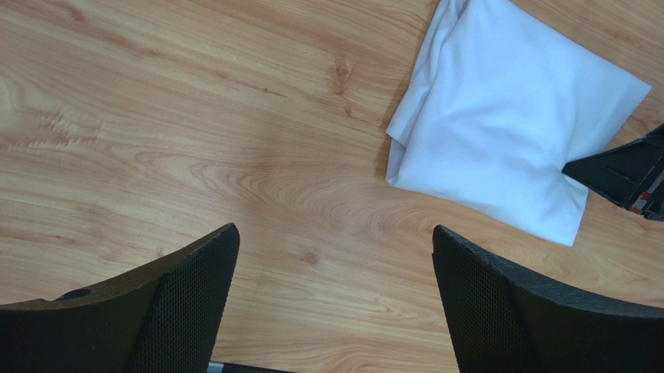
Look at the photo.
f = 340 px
### Less than 20 cm between the lens and the spot at pixel <179, 294>? (Y/N)
Y.

### Please tell me the depth of the white t-shirt located at <499, 117> as seen from the camera. No need to be exact.
31 cm.

### what's the real distance the white t-shirt located at <499, 117> to the spot at pixel <179, 294>
No need to be exact.
31 cm.

### Give me the range from the camera to the spot at pixel <623, 77>. No need to be exact.
33 cm.

### Quick one: depth of the spot at pixel <85, 279>? No need to be exact.
28 cm.

### Report the depth value at the spot at pixel <135, 264>. No need to be exact.
28 cm.

### Tell me the distance from the camera to the spot at pixel <252, 17>. No need to be exact.
28 cm.

